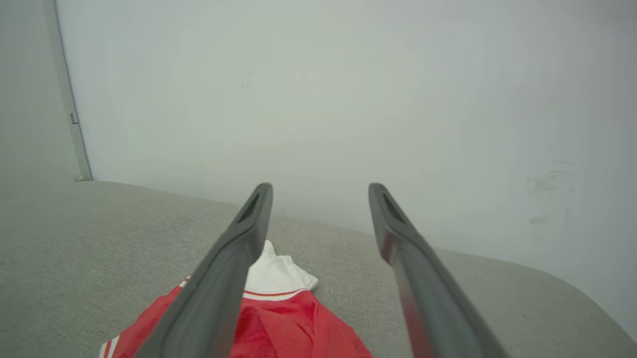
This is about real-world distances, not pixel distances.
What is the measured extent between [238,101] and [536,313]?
70.8cm

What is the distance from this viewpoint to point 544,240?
1.819ft

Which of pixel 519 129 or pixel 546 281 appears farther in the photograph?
pixel 519 129

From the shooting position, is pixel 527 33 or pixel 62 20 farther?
pixel 62 20

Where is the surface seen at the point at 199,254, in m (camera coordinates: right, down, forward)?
(-0.167, 0.113, 0.343)

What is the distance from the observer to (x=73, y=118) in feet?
2.558

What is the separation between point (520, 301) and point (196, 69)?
0.821 m

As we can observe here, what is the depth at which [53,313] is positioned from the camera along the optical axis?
23.4 centimetres

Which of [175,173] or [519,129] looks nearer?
[519,129]

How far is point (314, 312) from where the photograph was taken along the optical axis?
8.18 inches

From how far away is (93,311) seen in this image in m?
0.243

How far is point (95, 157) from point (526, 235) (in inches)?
52.22

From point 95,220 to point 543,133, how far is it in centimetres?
88.3

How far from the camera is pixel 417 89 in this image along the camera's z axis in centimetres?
53.0

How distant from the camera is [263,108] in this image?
24.59 inches

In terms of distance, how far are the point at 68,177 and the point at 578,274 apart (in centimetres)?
153.2

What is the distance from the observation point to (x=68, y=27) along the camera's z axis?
69.6 cm

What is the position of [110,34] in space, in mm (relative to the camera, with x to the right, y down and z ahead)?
(-596, -408, 669)

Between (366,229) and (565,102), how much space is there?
0.512 m

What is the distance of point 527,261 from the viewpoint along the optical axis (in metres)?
0.576

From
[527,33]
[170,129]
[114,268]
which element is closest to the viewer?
[114,268]

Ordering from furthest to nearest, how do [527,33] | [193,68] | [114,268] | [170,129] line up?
[170,129], [193,68], [527,33], [114,268]

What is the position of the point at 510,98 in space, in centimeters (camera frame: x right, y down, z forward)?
(40.7, -16.3, 49.4)
